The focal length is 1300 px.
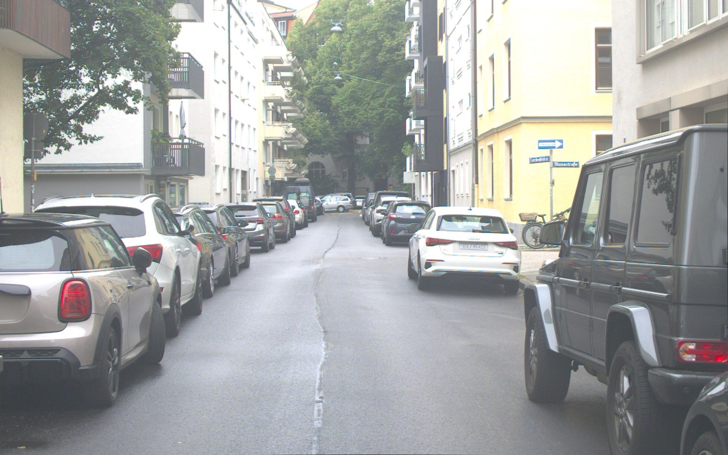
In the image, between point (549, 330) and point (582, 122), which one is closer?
point (549, 330)

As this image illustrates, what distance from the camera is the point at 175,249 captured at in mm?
14362

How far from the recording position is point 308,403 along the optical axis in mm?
9891

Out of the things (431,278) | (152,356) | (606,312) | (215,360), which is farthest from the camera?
(431,278)

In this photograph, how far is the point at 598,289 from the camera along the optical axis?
856cm

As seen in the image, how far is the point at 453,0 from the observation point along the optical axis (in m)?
69.9

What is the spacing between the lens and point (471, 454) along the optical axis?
8.04 metres

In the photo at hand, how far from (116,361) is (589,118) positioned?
3225 centimetres

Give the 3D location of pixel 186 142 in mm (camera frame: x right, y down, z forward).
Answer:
(-6801, -3109, 50500)

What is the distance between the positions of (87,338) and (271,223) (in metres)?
27.7

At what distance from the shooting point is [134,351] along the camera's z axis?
1000cm

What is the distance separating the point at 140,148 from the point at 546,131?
42.2 ft

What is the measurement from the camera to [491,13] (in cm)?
5202

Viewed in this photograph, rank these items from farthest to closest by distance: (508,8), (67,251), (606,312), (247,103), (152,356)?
(247,103) > (508,8) > (152,356) > (67,251) > (606,312)

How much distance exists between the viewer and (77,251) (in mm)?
9491

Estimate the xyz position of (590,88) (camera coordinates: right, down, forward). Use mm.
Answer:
(7097, -4122, 40187)

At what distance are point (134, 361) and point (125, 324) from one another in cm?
50

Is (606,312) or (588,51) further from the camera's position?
(588,51)

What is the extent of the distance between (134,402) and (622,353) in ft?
13.1

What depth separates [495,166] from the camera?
52156 mm

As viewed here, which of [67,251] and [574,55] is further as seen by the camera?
[574,55]

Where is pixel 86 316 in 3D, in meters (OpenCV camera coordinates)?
(-1.97, 0.66, 9.31)

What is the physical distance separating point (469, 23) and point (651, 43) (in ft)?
124
